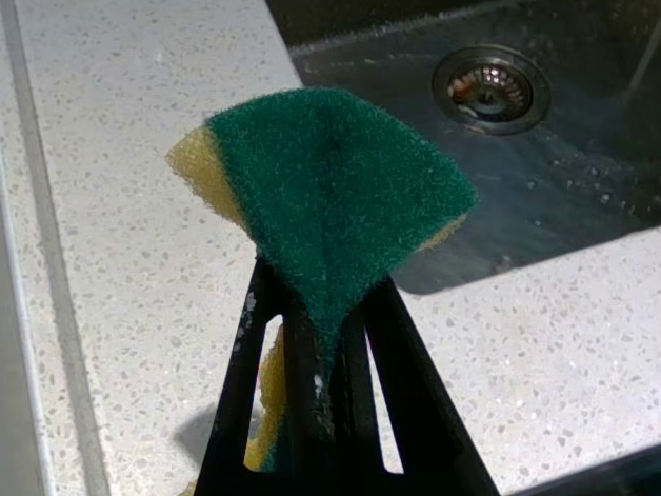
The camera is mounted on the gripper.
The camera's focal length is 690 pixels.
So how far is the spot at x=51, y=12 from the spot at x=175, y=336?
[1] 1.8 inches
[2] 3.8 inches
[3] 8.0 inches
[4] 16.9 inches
3
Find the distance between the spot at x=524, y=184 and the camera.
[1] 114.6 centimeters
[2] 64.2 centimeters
2
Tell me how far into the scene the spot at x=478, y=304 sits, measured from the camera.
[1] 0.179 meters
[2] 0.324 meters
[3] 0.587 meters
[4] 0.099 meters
2
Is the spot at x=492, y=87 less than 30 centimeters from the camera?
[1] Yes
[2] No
2
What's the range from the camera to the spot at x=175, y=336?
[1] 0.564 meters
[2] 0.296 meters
2
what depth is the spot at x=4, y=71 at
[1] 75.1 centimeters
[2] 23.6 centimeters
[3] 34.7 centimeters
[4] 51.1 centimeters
3
